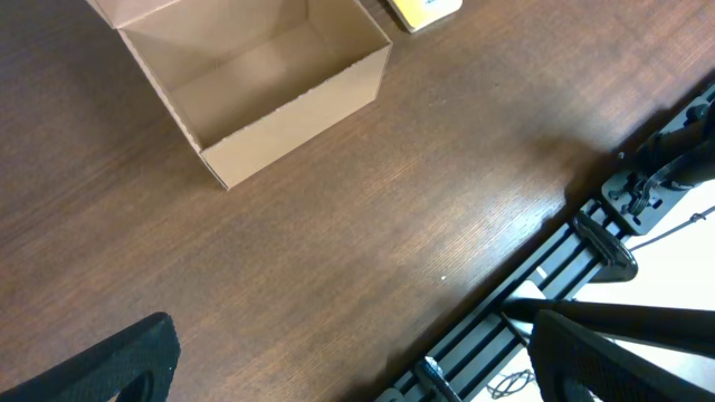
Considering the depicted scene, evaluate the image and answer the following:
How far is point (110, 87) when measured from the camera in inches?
15.18

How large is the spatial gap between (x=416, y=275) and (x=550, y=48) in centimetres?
34.3

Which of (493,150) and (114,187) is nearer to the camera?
(114,187)

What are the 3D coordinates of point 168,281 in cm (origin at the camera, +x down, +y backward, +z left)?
(7.8, -34.9, 18.4)

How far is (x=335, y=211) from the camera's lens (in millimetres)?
384

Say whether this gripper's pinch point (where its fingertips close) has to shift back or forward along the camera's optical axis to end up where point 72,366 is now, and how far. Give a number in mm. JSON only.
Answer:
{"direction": "back", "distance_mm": 30}

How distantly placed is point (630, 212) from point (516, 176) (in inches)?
4.90

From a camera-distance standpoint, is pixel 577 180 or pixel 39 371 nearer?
pixel 39 371

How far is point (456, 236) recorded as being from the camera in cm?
39.3

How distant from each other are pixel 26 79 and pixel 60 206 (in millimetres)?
146

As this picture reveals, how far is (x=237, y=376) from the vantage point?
1.109 ft

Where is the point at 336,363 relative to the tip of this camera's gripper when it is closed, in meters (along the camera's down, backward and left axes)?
(0.123, -0.255, 0.020)

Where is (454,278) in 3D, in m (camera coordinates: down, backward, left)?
(0.081, -0.382, -0.101)

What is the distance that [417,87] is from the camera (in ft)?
1.403

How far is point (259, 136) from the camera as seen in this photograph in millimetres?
309

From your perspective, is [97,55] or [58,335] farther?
[97,55]

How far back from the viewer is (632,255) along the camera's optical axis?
14.64 inches

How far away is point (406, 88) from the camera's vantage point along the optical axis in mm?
426

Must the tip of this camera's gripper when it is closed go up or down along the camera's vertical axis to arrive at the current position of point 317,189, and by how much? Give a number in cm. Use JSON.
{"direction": "up", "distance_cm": 4.7}

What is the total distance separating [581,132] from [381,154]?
0.253 metres

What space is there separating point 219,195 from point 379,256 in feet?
0.579

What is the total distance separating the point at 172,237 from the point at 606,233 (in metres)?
0.444

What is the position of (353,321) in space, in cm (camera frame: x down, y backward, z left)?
(11.9, -36.1, 0.5)

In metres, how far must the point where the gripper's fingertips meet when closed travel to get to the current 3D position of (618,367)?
0.057

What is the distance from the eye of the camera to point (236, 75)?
406 mm
